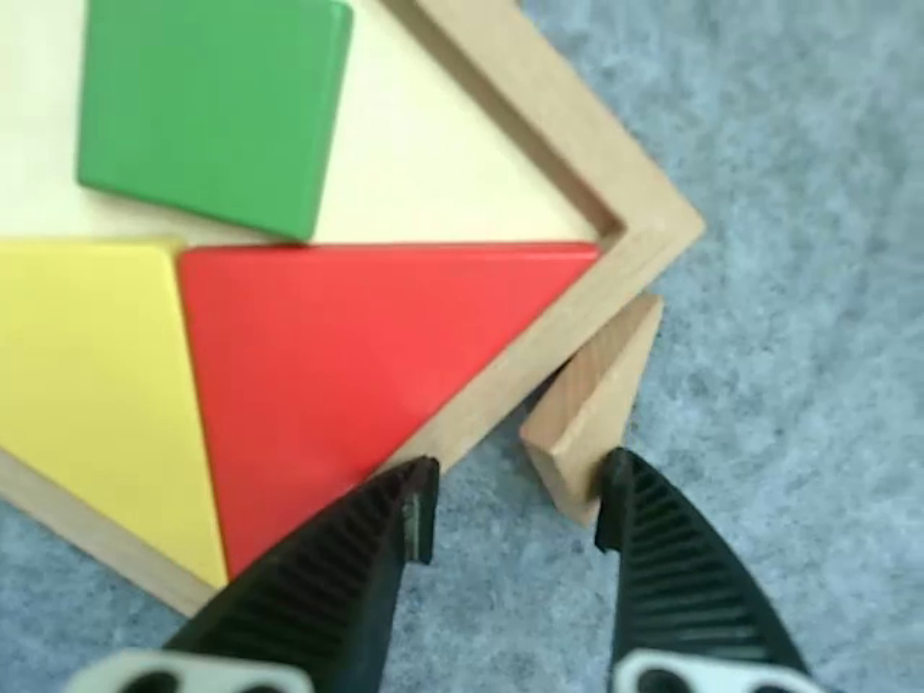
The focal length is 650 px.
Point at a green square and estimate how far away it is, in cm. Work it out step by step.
Position in the image: (217, 109)
Opposite edges: (81, 98), (334, 122)
Span in pixels = sqrt((334 - 81)^2 + (122 - 98)^2) = 254 px
Real span: about 3.6 cm
Depth = focal length * real span / span in pixels = 650 * 3.6 / 254 = 9.2 cm
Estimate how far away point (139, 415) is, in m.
0.111
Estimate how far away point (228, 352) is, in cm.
10.8
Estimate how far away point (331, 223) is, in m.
0.108
